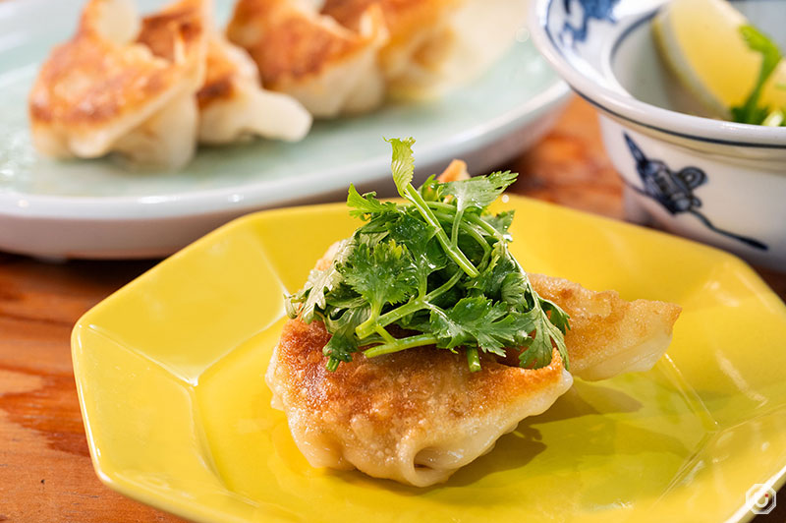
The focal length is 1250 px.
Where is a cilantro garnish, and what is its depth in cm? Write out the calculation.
Position in the image: (430, 277)
Edge pixels: (312, 271), (566, 315)
Apparent span = sqrt((566 - 312)**2 + (315 - 271)**2) = 258 px
Real span ~ 6.2 cm
Distance = focal length * real span / apparent span = 1250 * 6.2 / 258 = 30.0 cm
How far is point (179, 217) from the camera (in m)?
0.40
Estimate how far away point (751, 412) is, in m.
0.31
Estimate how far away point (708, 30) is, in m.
0.41
